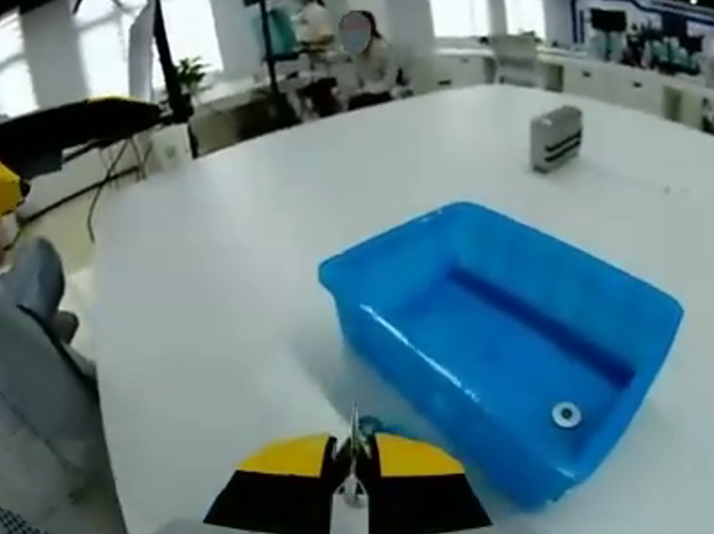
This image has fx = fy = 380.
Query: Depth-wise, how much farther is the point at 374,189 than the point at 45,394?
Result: 24.5 cm
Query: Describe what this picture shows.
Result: A gripper is held over a white table with an open plastic bin that has a small ring-shaped object inside, and a grey box and people sit further back in a bright room.
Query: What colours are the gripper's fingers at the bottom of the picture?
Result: Yellow and black
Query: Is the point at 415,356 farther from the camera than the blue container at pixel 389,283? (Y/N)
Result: N
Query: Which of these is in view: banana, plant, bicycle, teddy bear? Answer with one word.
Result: Plant
